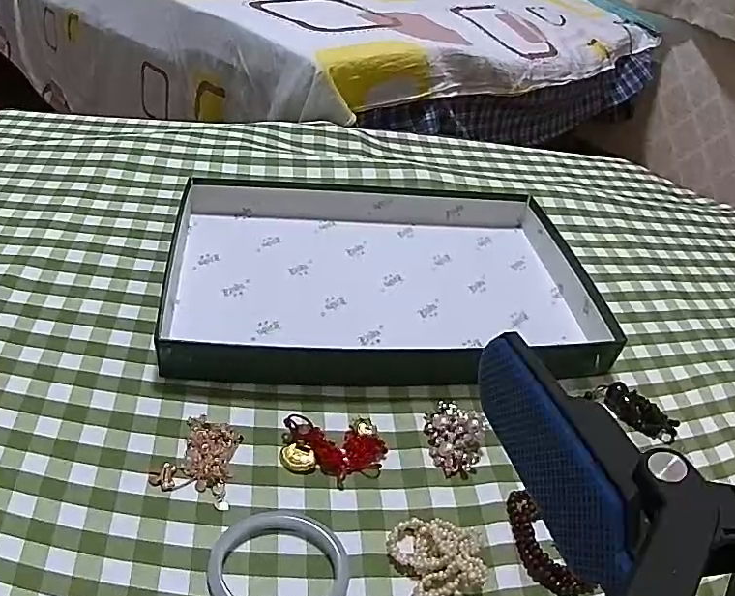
1. Does the gap between the lens and the point at (36, 470) exceed 20 centimetres?
A: No
B: Yes
B: Yes
2. Give an estimate of the distance between the point at (448, 389) and the point at (38, 7).
A: 251 centimetres
B: 54 centimetres
C: 90 centimetres
D: 151 centimetres
D: 151 centimetres
3. What distance is the point at (233, 0) from the camera at?
A: 276 centimetres
B: 160 centimetres
C: 93 centimetres
D: 54 centimetres
C: 93 centimetres
4. Is the point at (673, 41) farther from the camera than the point at (448, 389), or is it the other way around?
A: the point at (448, 389)
B: the point at (673, 41)
B: the point at (673, 41)
5. How far is the point at (337, 298) from where the picture was taken?
A: 46 centimetres
B: 26 centimetres
C: 9 centimetres
D: 15 centimetres
A: 46 centimetres
